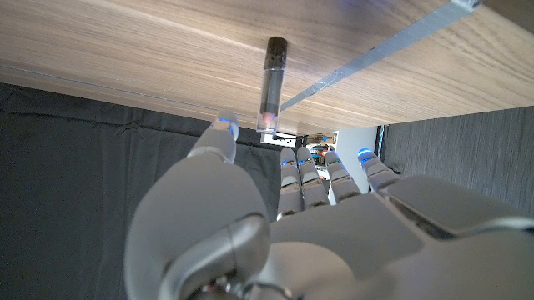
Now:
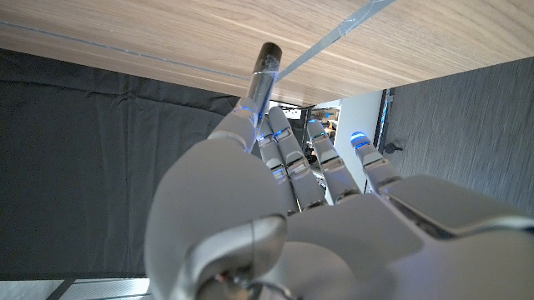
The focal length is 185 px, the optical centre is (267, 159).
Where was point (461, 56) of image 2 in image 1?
[427, 108]
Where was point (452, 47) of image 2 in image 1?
[416, 102]
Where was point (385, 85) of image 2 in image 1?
[368, 124]
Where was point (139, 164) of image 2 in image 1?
[138, 190]
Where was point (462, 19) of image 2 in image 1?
[416, 86]
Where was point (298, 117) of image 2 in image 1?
[293, 145]
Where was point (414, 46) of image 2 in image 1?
[382, 100]
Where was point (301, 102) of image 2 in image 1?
[296, 132]
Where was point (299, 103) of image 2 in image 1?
[293, 133]
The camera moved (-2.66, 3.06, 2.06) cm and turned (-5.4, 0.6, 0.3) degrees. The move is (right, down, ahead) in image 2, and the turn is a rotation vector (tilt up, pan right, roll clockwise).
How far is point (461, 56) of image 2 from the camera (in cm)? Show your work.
In image 1: (427, 108)
Lens distortion: small, but non-square pixels can throw off triangulation
Depth by eye ≈ 24.3 cm
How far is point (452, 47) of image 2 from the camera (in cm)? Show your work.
In image 1: (416, 102)
Lens distortion: small, but non-square pixels can throw off triangulation
Depth by eye ≈ 22.7 cm
